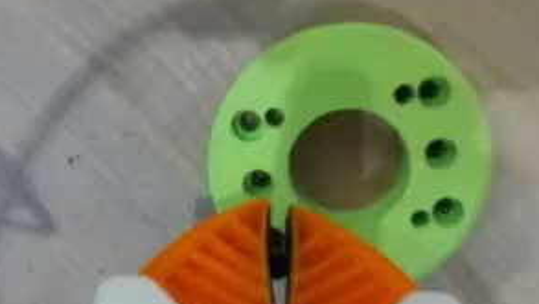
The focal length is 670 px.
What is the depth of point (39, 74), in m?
0.230
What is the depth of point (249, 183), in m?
0.225
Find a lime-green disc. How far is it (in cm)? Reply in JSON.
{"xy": [343, 67], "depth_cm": 20.6}
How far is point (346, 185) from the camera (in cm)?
23.0
